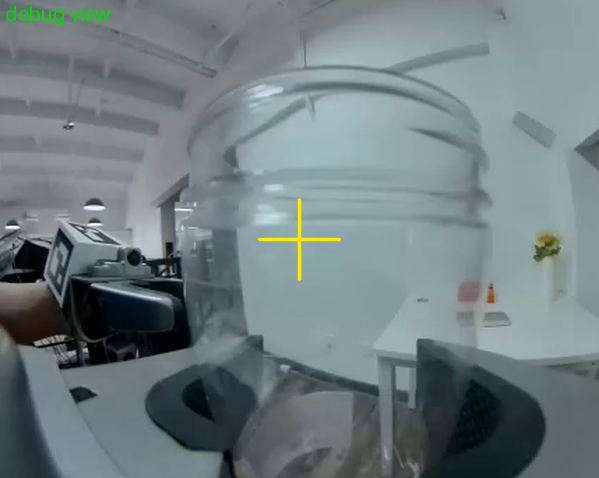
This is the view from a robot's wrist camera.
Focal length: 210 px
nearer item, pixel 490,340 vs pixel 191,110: Pixel 490,340
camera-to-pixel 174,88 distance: 292 cm
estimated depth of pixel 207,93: 249 cm
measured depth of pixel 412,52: 88 cm
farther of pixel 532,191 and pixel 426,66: Pixel 426,66
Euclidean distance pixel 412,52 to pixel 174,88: 375 cm
